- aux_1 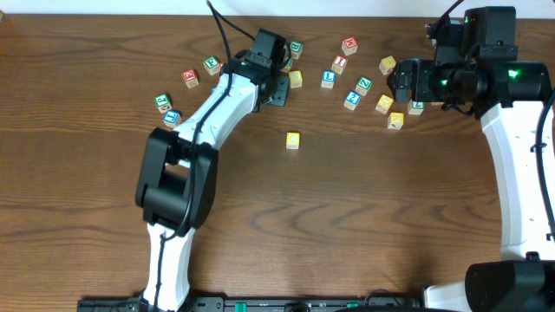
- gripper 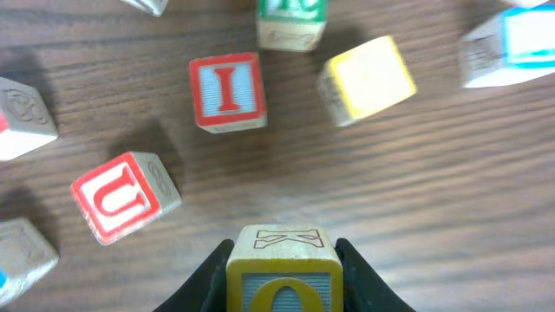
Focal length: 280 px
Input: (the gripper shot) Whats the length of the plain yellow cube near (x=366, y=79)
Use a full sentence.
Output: The actual length of the plain yellow cube near (x=366, y=79) is close to 0.04 meters.
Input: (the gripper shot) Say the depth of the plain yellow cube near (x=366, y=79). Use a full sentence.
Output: Relative to the camera, the plain yellow cube near (x=366, y=79) sits at a depth of 0.13 meters.
